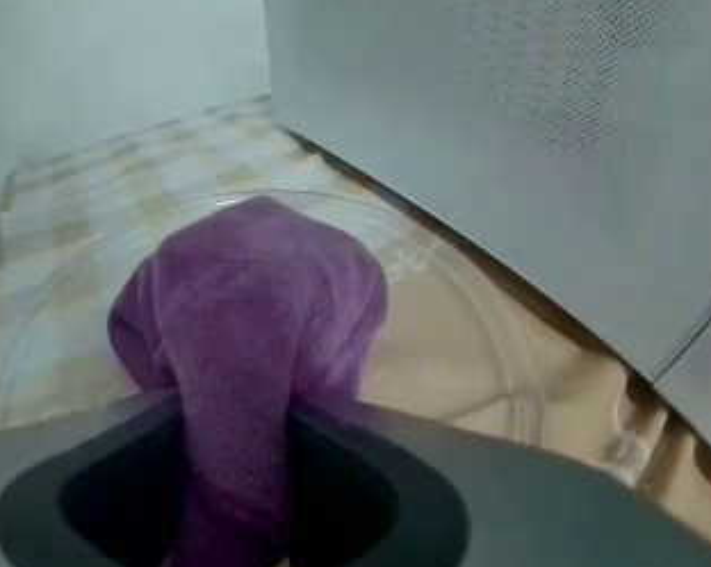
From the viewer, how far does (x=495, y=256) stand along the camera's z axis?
0.630 ft

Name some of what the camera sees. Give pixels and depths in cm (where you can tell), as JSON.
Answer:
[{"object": "cloth", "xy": [247, 329], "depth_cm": 9.9}, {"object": "microwave", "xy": [577, 12]}, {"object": "plate", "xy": [461, 310], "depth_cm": 18.3}]

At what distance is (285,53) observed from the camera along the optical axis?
25.5cm

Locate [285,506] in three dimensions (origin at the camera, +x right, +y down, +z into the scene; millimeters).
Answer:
(-16, 66, 94)

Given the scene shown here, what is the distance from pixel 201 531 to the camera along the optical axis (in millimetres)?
88

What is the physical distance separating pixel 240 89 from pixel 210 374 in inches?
22.49

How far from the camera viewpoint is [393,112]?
0.203 m

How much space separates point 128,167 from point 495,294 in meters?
0.324

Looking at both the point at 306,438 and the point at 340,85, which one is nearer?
the point at 306,438

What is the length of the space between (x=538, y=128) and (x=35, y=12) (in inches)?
22.18

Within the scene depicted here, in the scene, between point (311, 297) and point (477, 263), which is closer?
point (311, 297)

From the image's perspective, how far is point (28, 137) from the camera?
1.021 ft

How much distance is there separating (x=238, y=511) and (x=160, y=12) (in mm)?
580

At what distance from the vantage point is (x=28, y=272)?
160 millimetres

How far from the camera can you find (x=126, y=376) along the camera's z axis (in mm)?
129

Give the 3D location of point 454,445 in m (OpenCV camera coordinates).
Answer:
(0.024, 0.037, 0.082)

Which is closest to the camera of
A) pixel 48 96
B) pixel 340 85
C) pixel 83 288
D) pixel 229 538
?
pixel 229 538

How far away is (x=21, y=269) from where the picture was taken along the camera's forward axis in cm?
16.1
